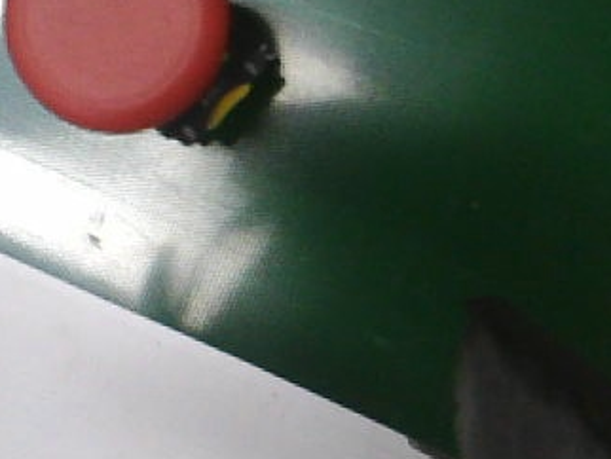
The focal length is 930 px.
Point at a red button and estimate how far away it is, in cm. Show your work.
Pixel: (118, 2)
Edges: (6, 18), (228, 18)
Span in the image = 228 - 6 = 222 px
Physical span ~ 3.5 cm
Depth = focal length * physical span / span in the image = 930 * 3.5 / 222 = 14.7 cm
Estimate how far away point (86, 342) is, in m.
0.297
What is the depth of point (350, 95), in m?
0.218
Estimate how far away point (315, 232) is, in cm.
21.9
